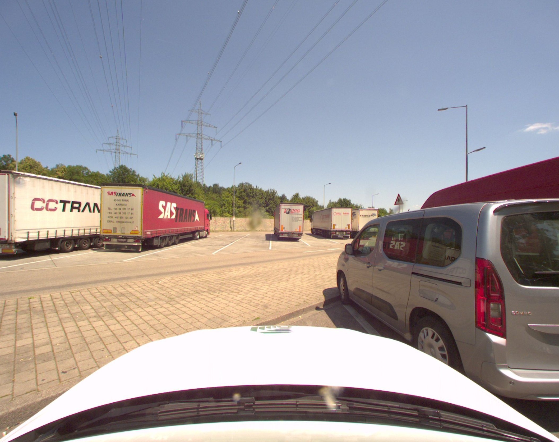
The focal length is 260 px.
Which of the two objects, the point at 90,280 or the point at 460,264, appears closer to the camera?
the point at 460,264

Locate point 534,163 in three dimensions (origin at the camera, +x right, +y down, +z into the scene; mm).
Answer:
(3934, -877, 4207)

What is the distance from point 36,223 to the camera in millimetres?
12033

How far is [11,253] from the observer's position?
36.6ft

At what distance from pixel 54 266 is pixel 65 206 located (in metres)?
5.35

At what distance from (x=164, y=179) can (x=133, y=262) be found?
35288 mm

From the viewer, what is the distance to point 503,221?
7.19 ft

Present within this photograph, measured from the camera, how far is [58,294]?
16.5ft

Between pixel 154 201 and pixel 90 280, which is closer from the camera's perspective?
pixel 90 280

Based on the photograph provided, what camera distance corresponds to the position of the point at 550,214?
2245mm

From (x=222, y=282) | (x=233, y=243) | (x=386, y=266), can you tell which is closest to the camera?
(x=386, y=266)

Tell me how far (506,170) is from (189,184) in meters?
45.3

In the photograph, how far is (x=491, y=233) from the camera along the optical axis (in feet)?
7.29

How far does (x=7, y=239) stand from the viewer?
11.0 meters

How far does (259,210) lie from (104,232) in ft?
142

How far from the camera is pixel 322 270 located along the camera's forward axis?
8.47m

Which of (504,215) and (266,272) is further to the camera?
(266,272)

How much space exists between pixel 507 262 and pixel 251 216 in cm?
5455

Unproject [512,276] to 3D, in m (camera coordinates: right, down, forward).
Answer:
(1.78, 0.42, 2.05)

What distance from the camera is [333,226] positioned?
32.4 m

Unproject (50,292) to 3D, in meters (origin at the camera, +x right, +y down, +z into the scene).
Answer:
(-5.46, 1.66, 5.78)

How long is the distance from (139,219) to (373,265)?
14.2 m

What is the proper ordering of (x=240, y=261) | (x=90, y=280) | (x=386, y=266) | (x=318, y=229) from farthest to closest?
1. (x=318, y=229)
2. (x=240, y=261)
3. (x=90, y=280)
4. (x=386, y=266)
